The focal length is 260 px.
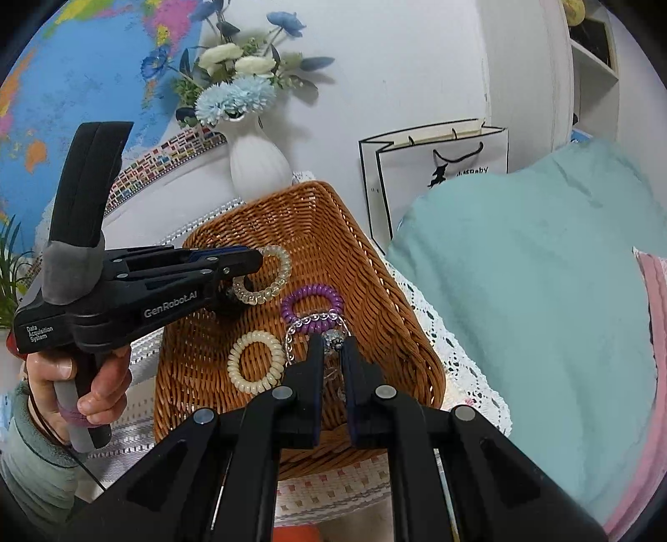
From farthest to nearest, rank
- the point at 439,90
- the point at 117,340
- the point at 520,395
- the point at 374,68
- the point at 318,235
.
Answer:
1. the point at 439,90
2. the point at 374,68
3. the point at 318,235
4. the point at 520,395
5. the point at 117,340

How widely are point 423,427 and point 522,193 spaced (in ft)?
1.231

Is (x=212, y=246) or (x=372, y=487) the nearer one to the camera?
(x=372, y=487)

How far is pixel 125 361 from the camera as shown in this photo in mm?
116

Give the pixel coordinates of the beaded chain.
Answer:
(317,323)

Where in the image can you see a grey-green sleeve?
(28, 467)

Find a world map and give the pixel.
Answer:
(83,84)

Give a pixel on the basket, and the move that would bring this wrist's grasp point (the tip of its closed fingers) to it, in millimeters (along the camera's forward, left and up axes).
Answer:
(375, 267), offset (50, -30, 43)

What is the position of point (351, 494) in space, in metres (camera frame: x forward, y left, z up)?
(0.128, -0.013, -0.148)

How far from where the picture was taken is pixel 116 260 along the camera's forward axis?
0.124 meters

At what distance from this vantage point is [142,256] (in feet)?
0.472

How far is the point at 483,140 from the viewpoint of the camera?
0.388 metres

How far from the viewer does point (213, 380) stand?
0.191 m

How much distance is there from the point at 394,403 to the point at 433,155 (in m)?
0.447

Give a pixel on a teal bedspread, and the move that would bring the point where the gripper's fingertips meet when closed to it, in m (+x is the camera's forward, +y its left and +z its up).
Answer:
(542,312), offset (0.057, -0.205, 0.002)

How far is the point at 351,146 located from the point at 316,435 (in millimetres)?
501

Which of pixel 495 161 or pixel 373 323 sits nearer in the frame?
pixel 373 323

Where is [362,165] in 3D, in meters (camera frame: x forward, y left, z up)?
(0.474, -0.061, 0.223)

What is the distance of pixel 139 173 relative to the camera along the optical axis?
356 mm

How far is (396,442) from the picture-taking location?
0.058m

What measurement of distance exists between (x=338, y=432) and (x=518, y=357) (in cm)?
16.0

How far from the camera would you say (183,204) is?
433mm
